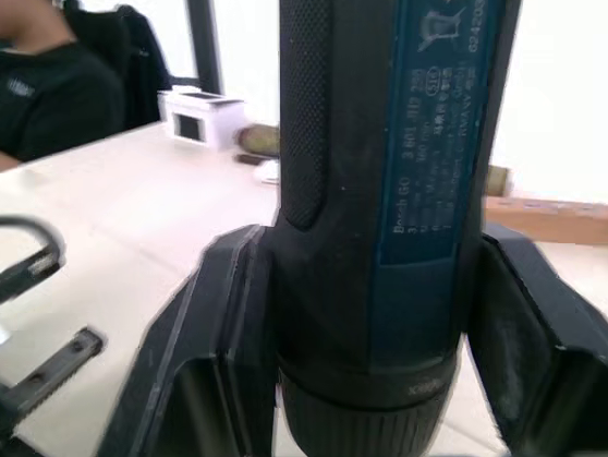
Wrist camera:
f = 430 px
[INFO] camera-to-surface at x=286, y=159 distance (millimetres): 68
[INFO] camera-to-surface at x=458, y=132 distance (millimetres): 61
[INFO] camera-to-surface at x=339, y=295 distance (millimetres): 69
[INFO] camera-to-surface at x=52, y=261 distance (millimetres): 162
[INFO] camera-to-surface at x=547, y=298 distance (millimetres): 64
